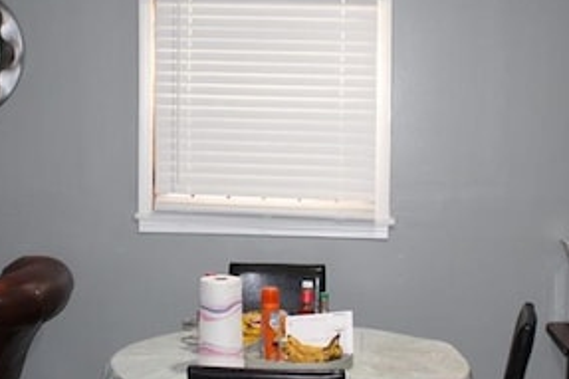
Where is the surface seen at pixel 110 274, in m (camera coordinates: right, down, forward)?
(-0.78, 0.38, 4.48)

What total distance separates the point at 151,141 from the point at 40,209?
1.94 ft

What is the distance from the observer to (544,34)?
4.38 metres

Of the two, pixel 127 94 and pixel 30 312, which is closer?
pixel 30 312

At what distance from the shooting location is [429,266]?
14.5ft

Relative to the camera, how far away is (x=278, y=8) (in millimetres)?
4364

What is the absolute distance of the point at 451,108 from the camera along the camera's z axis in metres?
4.39

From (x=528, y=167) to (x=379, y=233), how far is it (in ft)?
2.31

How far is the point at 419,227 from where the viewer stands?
443cm

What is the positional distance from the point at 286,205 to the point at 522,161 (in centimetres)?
104

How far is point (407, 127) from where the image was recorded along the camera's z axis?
4.40 meters

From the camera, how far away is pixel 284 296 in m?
4.03

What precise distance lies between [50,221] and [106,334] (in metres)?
0.56

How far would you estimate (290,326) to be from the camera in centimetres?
318

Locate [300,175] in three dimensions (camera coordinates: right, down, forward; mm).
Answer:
(68, -61, 4418)

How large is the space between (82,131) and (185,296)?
862 mm

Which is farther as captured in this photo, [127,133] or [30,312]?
[127,133]

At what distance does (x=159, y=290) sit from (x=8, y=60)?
1.22m

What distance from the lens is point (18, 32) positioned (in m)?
4.41

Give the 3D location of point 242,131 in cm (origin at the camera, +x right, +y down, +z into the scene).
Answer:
(-18, -25, 441)
